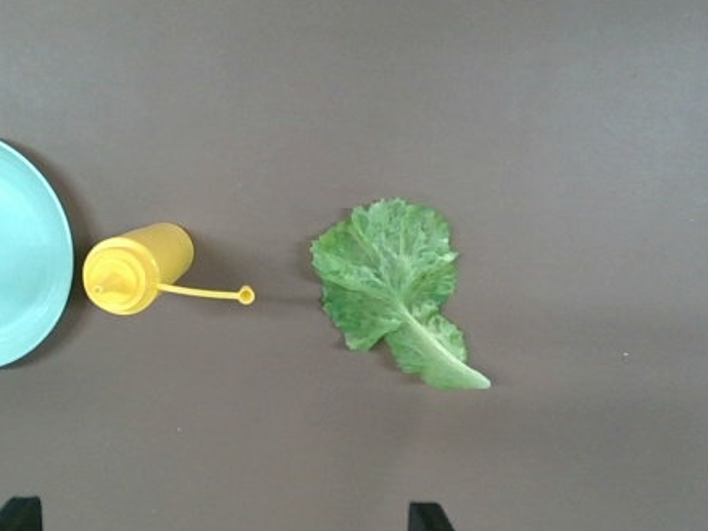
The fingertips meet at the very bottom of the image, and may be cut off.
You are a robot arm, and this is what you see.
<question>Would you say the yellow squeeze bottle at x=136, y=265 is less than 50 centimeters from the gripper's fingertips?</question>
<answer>yes</answer>
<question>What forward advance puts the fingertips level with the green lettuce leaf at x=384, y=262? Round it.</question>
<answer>~33 centimeters</answer>
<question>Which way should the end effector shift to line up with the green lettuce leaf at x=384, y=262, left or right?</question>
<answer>right</answer>
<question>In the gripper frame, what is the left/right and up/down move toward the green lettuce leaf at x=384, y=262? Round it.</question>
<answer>right: 10 centimeters, then up: 4 centimeters</answer>
